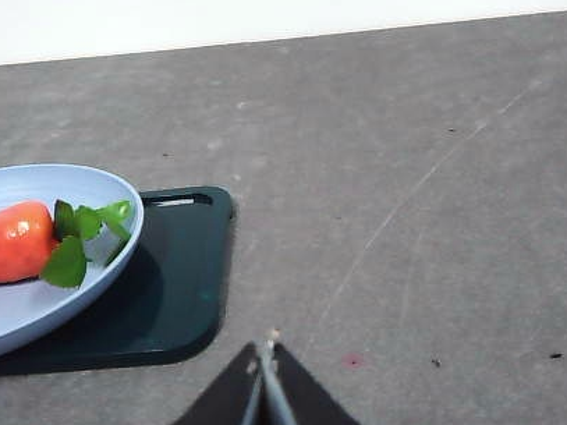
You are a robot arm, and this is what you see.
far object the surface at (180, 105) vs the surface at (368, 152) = the surface at (180, 105)
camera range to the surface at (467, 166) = 45 centimeters
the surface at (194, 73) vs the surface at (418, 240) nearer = the surface at (418, 240)
